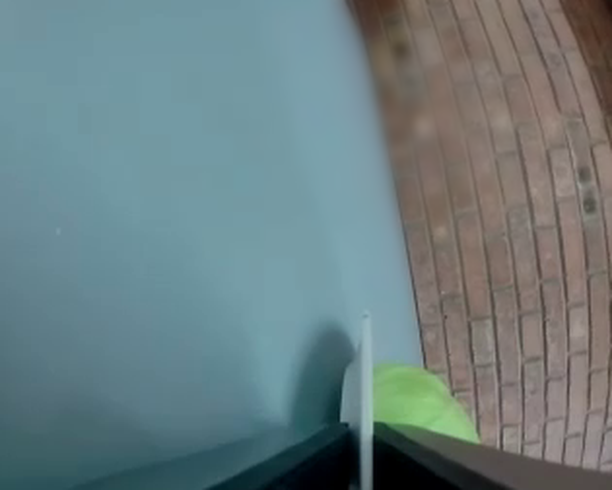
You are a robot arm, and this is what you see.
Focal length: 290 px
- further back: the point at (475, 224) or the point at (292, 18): point at (475, 224)
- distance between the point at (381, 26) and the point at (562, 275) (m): 0.727
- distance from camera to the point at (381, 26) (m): 0.637
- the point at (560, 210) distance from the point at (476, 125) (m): 0.262
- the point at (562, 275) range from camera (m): 0.484
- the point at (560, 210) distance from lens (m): 0.487
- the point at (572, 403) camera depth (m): 0.456
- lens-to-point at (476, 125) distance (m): 0.558
